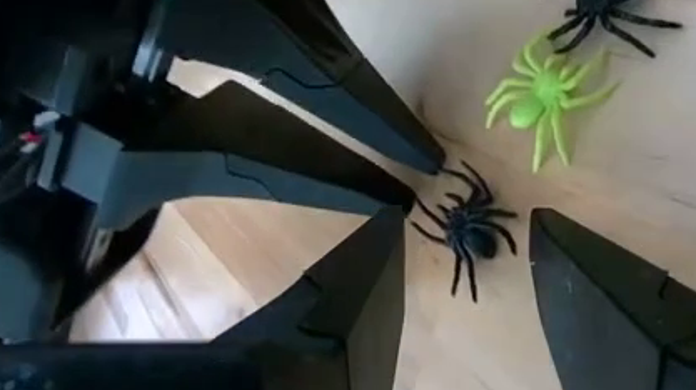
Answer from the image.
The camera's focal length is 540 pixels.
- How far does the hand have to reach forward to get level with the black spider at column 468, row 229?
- Approx. 2.2 centimetres
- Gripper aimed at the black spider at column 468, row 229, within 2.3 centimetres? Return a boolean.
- True
